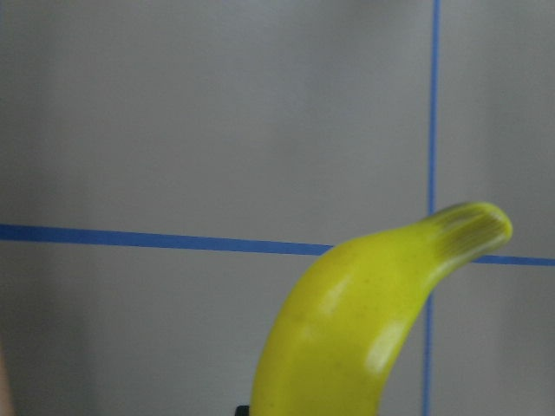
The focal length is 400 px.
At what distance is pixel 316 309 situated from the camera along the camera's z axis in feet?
0.381

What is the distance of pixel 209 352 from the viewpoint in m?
0.314

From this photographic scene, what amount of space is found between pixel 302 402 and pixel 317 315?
24 millimetres

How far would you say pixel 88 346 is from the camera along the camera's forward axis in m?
0.274

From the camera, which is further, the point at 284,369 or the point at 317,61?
the point at 317,61

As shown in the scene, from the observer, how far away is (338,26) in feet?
1.234

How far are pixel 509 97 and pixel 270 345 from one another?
20.05 inches

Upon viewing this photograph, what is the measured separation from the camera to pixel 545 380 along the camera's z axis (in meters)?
0.529

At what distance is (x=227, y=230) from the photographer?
0.322 metres

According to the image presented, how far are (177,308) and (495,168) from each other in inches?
15.89

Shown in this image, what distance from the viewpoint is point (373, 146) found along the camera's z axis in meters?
0.395

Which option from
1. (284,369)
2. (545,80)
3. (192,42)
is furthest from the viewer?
(545,80)

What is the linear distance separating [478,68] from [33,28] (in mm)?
450

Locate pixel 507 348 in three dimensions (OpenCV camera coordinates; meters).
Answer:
(0.282, 0.171, 0.492)

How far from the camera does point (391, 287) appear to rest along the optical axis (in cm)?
11.7

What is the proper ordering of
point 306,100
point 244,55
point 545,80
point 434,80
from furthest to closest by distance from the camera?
point 545,80, point 434,80, point 306,100, point 244,55

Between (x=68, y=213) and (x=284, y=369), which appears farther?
(x=68, y=213)

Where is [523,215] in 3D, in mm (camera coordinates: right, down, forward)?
(312, 7, 510)

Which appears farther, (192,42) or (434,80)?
(434,80)

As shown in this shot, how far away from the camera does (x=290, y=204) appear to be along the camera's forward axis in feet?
1.149

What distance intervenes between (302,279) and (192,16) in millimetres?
260

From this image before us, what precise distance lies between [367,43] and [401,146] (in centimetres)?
10.7

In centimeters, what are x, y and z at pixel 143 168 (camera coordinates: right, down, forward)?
(-9.7, -3.0, 29.3)
